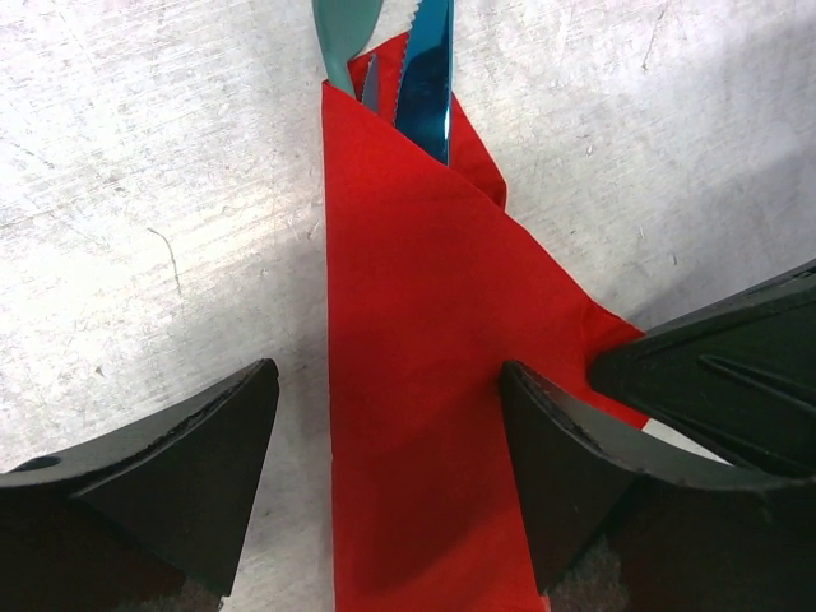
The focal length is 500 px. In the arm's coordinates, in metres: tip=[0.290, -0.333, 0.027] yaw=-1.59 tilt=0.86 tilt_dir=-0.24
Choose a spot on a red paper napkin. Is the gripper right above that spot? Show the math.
Red paper napkin: pixel (446, 292)
Spot straight below the gripper: (386, 367)
Gap right in the image ≈ 0.019 m
Gap up in the image ≈ 0.023 m
Image right, in the arm's axes = (cos(yaw), sin(yaw)) = (cos(-1.59), sin(-1.59)) = (-0.019, -1.000)
Image up, in the arm's axes = (-sin(yaw), cos(yaw)) = (1.000, -0.019)
Move = gap right × image right + gap up × image up = 0.019 × (-0.019, -1.000) + 0.023 × (1.000, -0.019) = (0.023, -0.019) m
New position = tip + move = (0.290, -0.333) + (0.023, -0.019) = (0.313, -0.352) m
Distance to move = √(0.023² + (-0.019)²) = 0.030 m
Lined up (within 0.02 m)? 0.030 ≥ 0.02, so no
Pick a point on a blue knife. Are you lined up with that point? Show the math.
Blue knife: pixel (423, 98)
Spot straight below the gripper: (386, 367)
Gap right in the image ≈ 0.011 m
Gap up in the image ≈ 0.082 m
Image right, in the arm's axes = (cos(yaw), sin(yaw)) = (cos(-1.59), sin(-1.59)) = (-0.019, -1.000)
Image up, in the arm's axes = (-sin(yaw), cos(yaw)) = (1.000, -0.019)
Move = gap right × image right + gap up × image up = 0.011 × (-0.019, -1.000) + 0.082 × (1.000, -0.019) = (0.082, -0.013) m
New position = tip + move = (0.290, -0.333) + (0.082, -0.013) = (0.372, -0.346) m
Distance to move = √(0.082² + (-0.013)²) = 0.083 m
Lined up (within 0.02 m)? 0.083 ≥ 0.02, so no
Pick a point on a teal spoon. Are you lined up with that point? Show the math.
Teal spoon: pixel (344, 22)
Spot straight below the gripper: (386, 367)
Gap right in the image ≈ -0.013 m
Gap up in the image ≈ 0.103 m
Image right, in the arm's axes = (cos(yaw), sin(yaw)) = (cos(-1.59), sin(-1.59)) = (-0.019, -1.000)
Image up, in the arm's axes = (-sin(yaw), cos(yaw)) = (1.000, -0.019)
Move = gap right × image right + gap up × image up = -0.013 × (-0.019, -1.000) + 0.103 × (1.000, -0.019) = (0.103, 0.011) m
New position = tip + move = (0.290, -0.333) + (0.103, 0.011) = (0.393, -0.322) m
Distance to move = √(0.103² + 0.011²) = 0.104 m
Lined up (within 0.02 m)? 0.104 ≥ 0.02, so no
